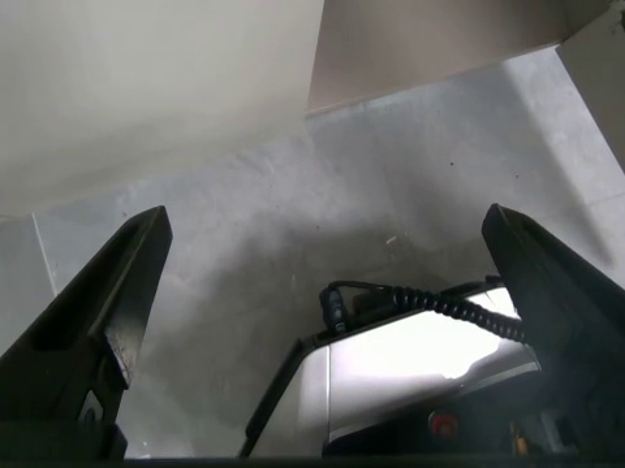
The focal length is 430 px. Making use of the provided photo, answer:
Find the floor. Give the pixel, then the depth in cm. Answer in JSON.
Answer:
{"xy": [405, 169], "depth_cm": 68.4}

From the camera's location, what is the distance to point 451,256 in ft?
2.290

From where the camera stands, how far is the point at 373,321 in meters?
0.448

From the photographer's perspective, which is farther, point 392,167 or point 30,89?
point 392,167

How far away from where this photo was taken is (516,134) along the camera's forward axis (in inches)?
27.46

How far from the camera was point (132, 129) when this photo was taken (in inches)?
14.56

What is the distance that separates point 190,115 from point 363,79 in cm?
26.6

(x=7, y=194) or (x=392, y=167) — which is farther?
(x=392, y=167)

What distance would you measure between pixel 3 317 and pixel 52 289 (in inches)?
4.99

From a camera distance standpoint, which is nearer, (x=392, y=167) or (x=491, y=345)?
(x=491, y=345)

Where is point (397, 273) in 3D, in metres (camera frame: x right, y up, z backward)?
(0.137, -0.064, -0.690)

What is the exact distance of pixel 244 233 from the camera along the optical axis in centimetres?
66.3

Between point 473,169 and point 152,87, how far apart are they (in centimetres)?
54.2

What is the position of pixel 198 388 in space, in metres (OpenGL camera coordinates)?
(-0.183, -0.248, -0.672)

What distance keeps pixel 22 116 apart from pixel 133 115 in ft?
0.265

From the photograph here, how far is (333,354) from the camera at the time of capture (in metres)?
0.432

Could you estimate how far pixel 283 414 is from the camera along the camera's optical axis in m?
0.430

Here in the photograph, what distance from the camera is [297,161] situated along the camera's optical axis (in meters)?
0.667
